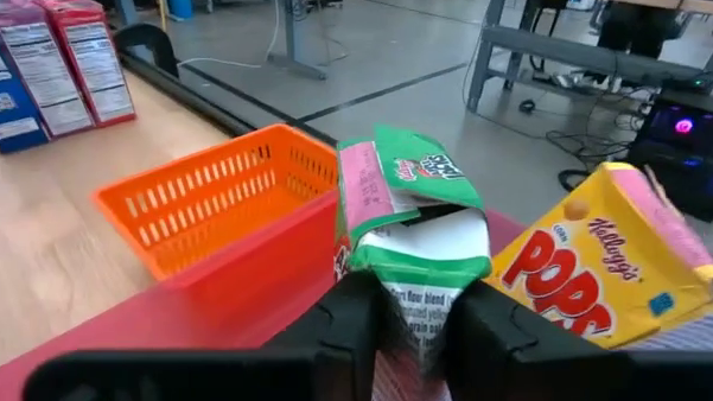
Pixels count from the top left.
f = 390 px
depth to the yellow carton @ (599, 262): 5.6 inches.
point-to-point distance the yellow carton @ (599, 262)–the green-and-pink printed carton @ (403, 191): 4.0 inches.
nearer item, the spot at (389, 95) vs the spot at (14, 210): The spot at (14, 210).
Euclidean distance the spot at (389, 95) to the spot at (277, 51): 47.1 inches.
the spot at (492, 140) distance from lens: 90.7 inches.
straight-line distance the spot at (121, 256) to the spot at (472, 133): 91.1 inches.
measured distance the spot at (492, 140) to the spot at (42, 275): 91.7 inches.
